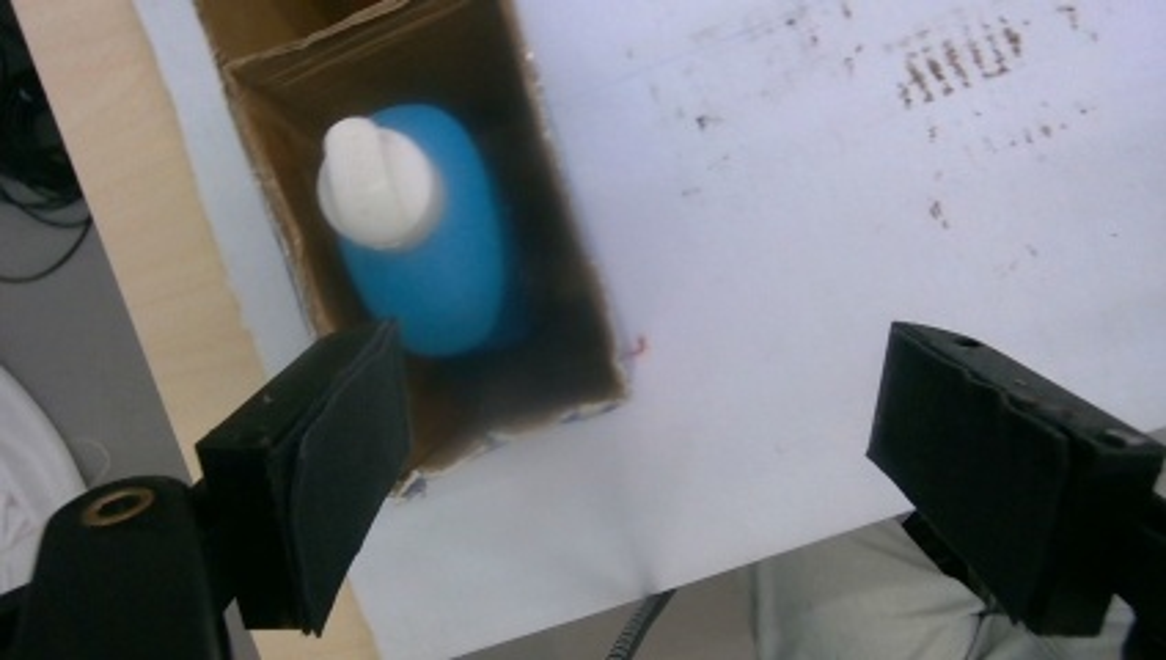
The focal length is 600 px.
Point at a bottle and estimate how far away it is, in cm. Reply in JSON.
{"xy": [411, 207], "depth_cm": 16.7}
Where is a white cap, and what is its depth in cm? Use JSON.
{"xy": [378, 185], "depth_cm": 16.0}
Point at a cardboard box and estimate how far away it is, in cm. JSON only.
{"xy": [323, 61], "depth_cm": 21.0}
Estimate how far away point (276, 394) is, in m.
0.074
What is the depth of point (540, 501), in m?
0.363
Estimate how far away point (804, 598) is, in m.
0.483
